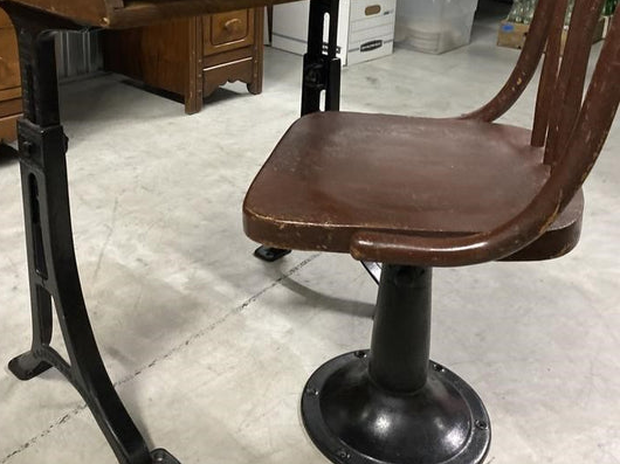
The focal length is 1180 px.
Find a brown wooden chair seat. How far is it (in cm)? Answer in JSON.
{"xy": [408, 175], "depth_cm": 137.3}
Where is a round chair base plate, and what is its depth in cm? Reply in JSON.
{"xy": [394, 426], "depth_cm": 149.3}
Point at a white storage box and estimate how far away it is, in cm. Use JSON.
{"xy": [351, 27], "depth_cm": 327.9}
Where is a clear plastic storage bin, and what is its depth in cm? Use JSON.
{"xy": [436, 13], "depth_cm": 352.1}
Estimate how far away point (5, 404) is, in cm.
156.1
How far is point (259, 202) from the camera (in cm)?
128.4
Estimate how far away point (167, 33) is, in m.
2.740
